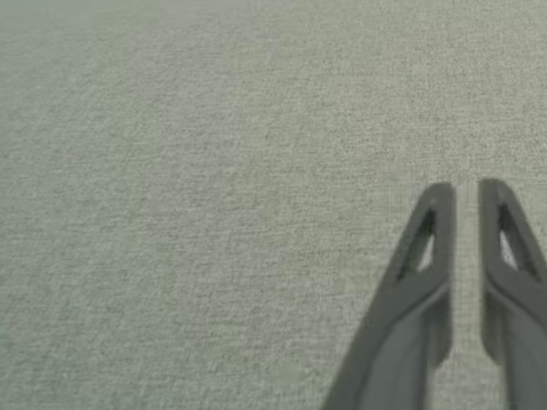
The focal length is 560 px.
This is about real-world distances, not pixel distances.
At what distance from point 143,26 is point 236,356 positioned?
0.906ft

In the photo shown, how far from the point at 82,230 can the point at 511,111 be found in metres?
0.187

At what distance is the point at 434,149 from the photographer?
0.773ft

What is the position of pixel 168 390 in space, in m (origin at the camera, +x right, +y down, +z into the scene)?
(-0.030, 0.057, 0.195)

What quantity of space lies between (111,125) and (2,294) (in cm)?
9.9

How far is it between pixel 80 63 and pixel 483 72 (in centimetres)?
23.8

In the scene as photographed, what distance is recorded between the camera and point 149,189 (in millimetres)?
263

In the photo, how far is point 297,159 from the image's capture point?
253 millimetres

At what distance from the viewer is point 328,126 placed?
0.265 metres

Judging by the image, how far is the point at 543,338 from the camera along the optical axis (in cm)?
6.4

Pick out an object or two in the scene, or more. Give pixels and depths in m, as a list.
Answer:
- table [56,224]: 0.262 m

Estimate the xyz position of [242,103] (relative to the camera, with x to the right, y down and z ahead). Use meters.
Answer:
(-0.015, -0.051, 0.296)

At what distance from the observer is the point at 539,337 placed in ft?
0.210

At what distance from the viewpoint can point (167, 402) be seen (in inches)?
7.60

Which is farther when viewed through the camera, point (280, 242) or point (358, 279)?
point (280, 242)

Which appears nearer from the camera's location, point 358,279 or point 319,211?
point 358,279

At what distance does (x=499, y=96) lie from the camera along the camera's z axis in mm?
251

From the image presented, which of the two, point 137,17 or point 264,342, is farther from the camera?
point 137,17
